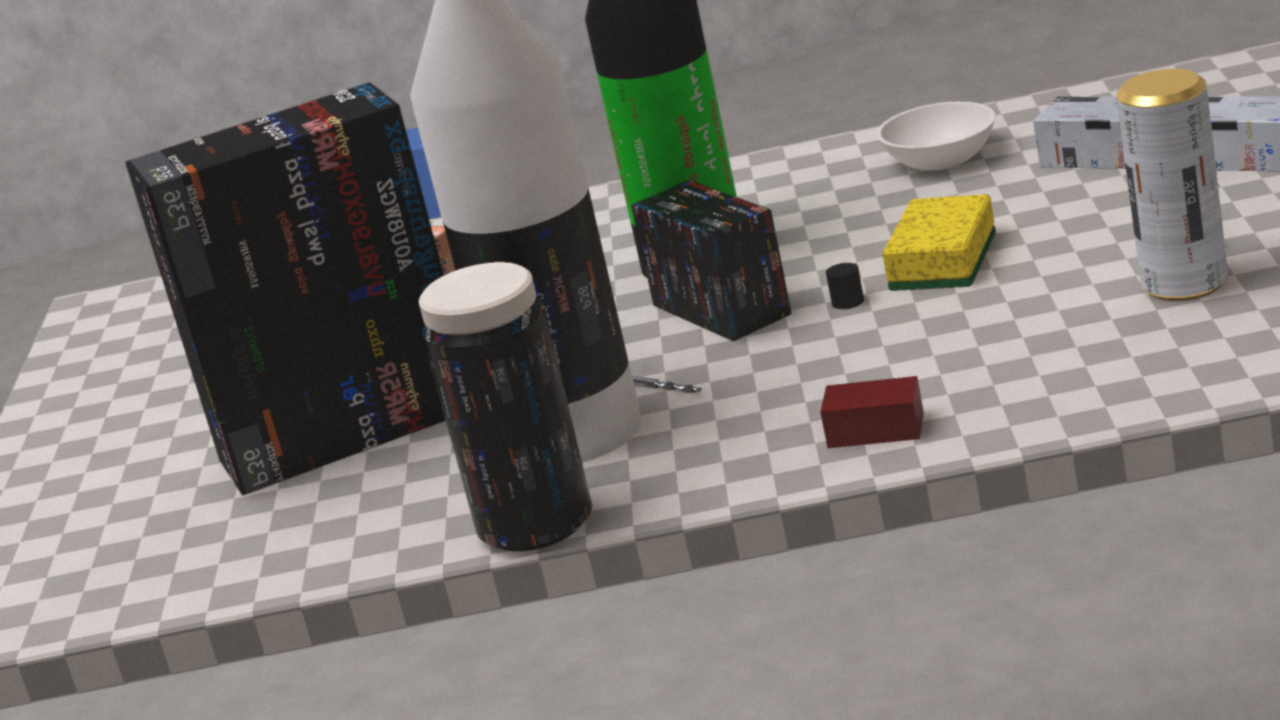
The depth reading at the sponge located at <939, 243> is 1.56 metres.
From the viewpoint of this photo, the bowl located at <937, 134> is 1.79 metres away.
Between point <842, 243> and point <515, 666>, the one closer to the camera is point <842, 243>.
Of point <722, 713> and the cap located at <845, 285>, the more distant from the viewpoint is point <722, 713>.
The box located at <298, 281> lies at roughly 1.48 metres from the camera.
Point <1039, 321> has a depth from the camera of 1.50 metres.
